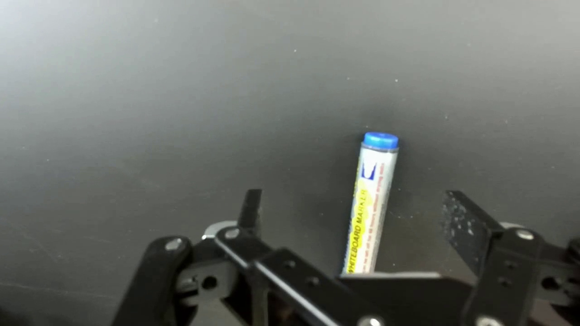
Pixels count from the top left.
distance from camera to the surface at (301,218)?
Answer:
19.8 cm.
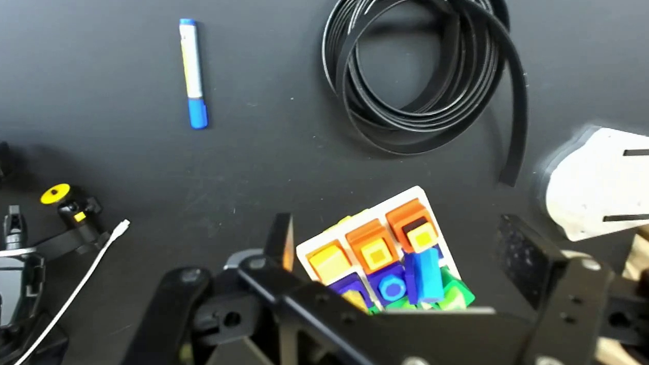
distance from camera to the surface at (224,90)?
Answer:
48.4 cm.
